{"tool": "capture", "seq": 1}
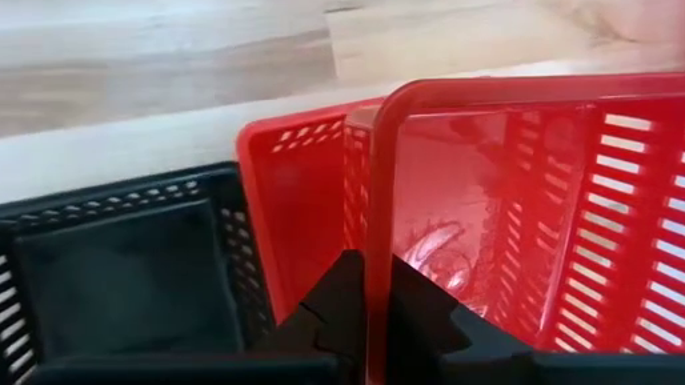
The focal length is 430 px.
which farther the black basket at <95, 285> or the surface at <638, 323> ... the black basket at <95, 285>
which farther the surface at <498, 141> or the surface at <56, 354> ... the surface at <56, 354>
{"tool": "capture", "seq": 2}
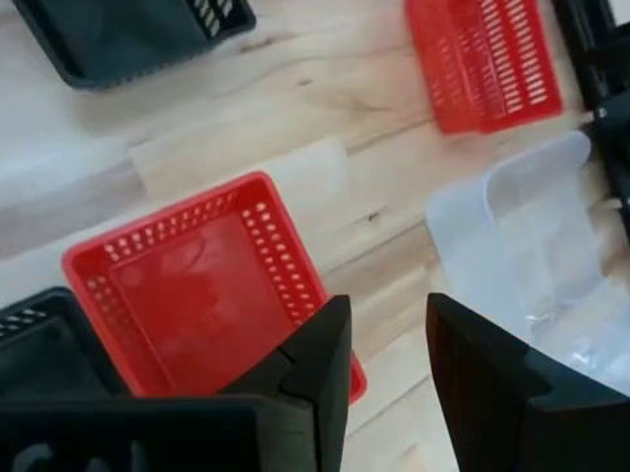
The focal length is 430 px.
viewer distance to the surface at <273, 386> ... 6.2 centimetres
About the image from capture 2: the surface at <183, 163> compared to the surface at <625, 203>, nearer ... the surface at <183, 163>
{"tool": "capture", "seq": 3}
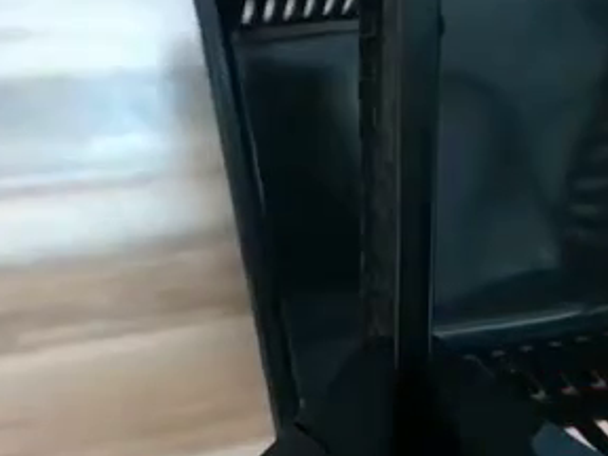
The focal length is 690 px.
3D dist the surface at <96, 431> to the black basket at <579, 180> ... 17.0 centimetres
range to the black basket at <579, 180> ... 15.2 centimetres
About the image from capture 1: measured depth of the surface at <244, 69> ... 20.5 centimetres
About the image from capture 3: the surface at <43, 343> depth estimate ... 22.5 centimetres
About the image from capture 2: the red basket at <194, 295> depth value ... 28.5 centimetres
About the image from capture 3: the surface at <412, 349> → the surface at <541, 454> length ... 2.8 centimetres
